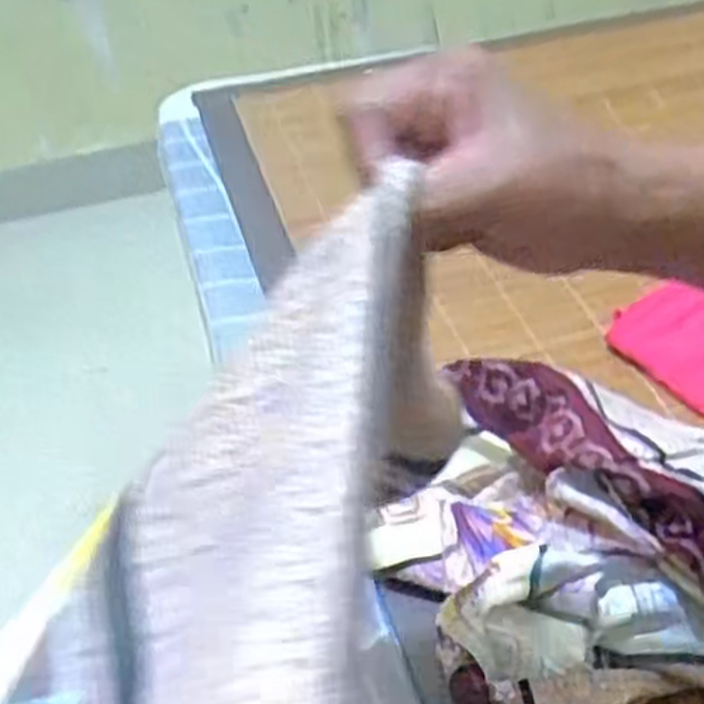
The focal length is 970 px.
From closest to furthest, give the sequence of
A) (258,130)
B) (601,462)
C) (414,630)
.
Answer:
(601,462) → (414,630) → (258,130)

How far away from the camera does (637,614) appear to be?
56.3 centimetres

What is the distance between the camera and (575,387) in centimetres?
63.5

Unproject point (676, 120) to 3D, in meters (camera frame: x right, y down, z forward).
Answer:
(0.384, -0.273, 1.161)

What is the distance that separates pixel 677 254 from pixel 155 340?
128.9 centimetres

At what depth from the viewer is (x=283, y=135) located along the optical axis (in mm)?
1139

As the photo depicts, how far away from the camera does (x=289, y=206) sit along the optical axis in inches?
40.71

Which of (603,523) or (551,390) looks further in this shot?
(551,390)

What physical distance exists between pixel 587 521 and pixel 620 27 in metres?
0.88

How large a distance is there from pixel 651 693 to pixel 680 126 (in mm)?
803

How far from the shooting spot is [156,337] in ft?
5.22

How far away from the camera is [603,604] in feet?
1.86

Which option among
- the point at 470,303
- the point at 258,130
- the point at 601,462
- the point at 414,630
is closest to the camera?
the point at 601,462

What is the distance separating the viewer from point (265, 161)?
1071 millimetres

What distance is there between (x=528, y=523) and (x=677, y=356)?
0.24 m

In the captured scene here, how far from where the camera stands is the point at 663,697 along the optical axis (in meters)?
0.55

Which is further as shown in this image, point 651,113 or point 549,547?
point 651,113

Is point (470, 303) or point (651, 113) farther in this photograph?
point (651, 113)

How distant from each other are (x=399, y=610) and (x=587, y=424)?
0.554 ft

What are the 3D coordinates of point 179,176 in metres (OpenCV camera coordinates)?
(-0.188, -0.190, 1.093)

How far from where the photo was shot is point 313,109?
48.58 inches

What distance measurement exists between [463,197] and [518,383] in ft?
1.15

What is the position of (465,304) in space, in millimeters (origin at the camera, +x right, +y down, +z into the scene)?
(96, -39, 821)
